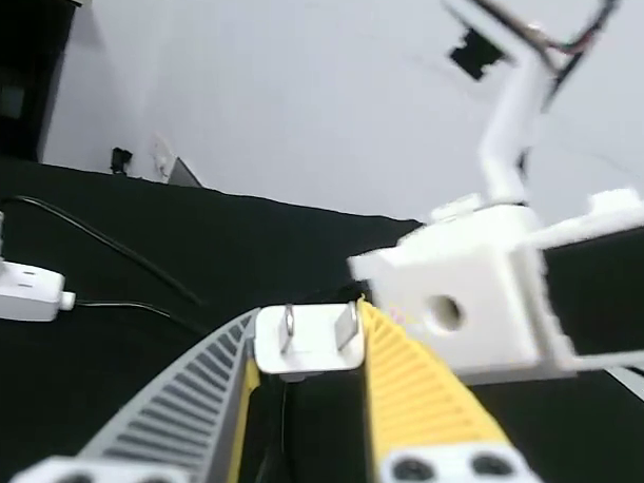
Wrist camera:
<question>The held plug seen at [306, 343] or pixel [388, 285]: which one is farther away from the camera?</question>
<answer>pixel [388, 285]</answer>
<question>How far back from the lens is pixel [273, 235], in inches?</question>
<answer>20.1 inches</answer>
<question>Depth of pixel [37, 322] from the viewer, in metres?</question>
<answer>0.276 metres</answer>
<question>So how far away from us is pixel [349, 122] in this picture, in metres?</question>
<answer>0.922 metres</answer>
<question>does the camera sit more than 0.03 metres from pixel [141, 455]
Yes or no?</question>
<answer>yes</answer>
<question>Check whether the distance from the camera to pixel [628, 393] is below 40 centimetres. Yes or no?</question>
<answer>no</answer>
